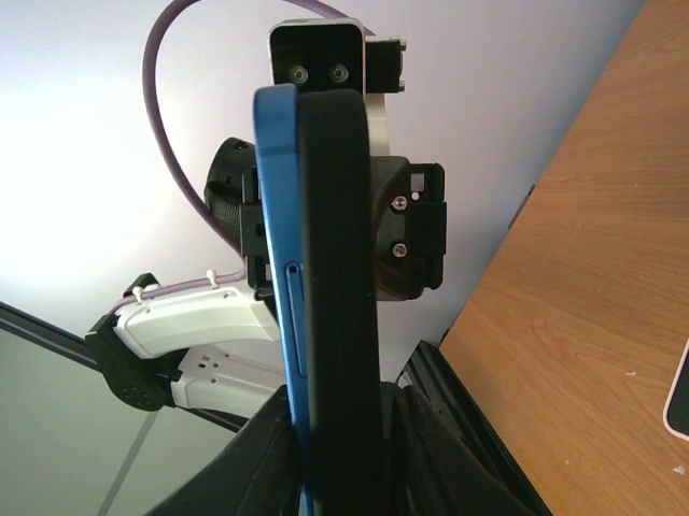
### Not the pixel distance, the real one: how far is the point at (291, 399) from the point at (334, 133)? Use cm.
4.6 cm

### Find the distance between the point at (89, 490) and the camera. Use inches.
33.4 in

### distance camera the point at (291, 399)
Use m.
0.074 m

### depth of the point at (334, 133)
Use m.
0.069 m

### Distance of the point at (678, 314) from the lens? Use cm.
32.9 cm

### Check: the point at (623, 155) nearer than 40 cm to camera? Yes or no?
No

